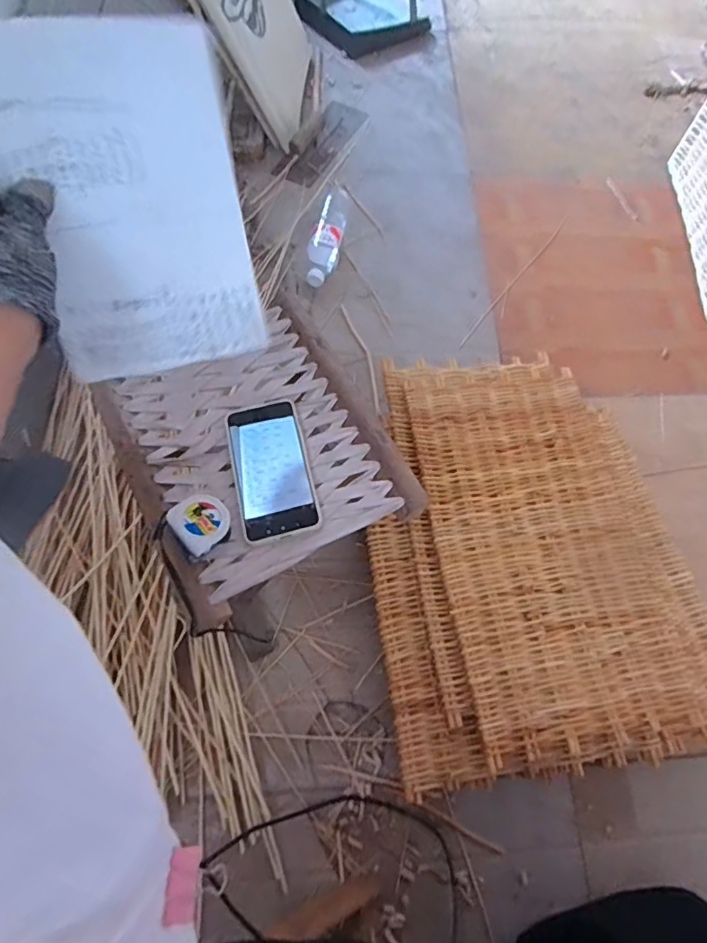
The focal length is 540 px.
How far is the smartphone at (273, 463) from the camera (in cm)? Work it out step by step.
Opposite edges: (255, 407), (285, 536)
Real span across the view ≈ 14.2 cm
Apparent span = √((285 - 255)² + (536 - 407)²) = 132 px
Depth = focal length × real span / apparent span = 540 × 14.2 / 132 = 58.1 cm
